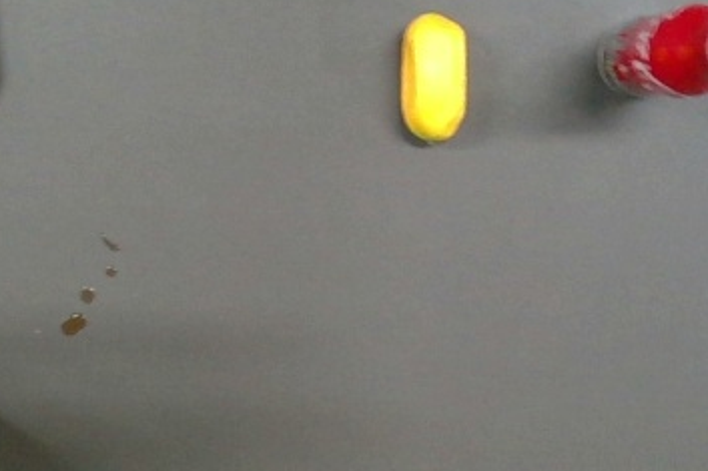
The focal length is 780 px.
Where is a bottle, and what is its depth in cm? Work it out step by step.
Location: (674, 55)
Endpoints: (689, 7), (689, 95)
Apparent size = 95 - 7 = 88 px
True size: about 4.7 cm
Distance from the camera = focal length * true size / apparent size = 780 * 4.7 / 88 = 41.7 cm
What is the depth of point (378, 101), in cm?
54.9
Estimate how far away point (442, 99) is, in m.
0.506
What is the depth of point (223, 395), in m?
0.613
